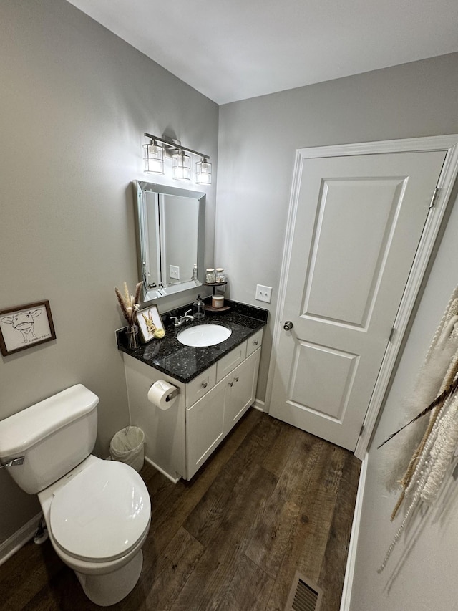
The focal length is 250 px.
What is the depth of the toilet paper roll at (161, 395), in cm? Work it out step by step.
Edge pixels: (150, 387), (174, 401)
True span ≈ 14.7 cm
Span in pixels = √((174 - 150)² + (401 - 387)²) = 28 px
Depth = focal length · true span / span in pixels = 250 · 14.7 / 28 = 131.2 cm
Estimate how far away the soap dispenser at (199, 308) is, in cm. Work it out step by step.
Edge pixels: (198, 294), (198, 320)
True span ≈ 20.6 cm
Span in pixels = 320 - 294 = 26 px
Depth = focal length · true span / span in pixels = 250 · 20.6 / 26 = 198.1 cm
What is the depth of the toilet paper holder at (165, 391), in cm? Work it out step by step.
Edge pixels: (148, 391), (179, 391)
True span ≈ 16.1 cm
Span in pixels = 179 - 148 = 31 px
Depth = focal length · true span / span in pixels = 250 · 16.1 / 31 = 129.8 cm
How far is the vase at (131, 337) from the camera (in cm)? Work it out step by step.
Edge pixels: (131, 324), (133, 350)
True span ≈ 15.3 cm
Span in pixels = √((133 - 131)² + (350 - 324)²) = 26 px
Depth = focal length · true span / span in pixels = 250 · 15.3 / 26 = 147.1 cm
